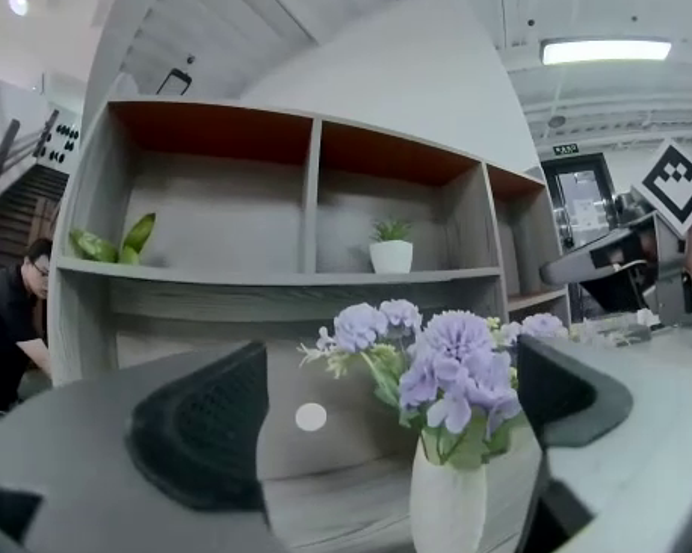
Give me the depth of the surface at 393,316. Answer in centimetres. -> 19 centimetres
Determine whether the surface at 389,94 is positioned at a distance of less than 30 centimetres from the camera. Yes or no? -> No
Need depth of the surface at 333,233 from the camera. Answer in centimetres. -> 39 centimetres
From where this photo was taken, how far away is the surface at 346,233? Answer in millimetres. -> 395 millimetres
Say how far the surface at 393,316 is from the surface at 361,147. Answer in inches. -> 11 inches
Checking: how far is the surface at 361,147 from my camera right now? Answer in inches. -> 13 inches
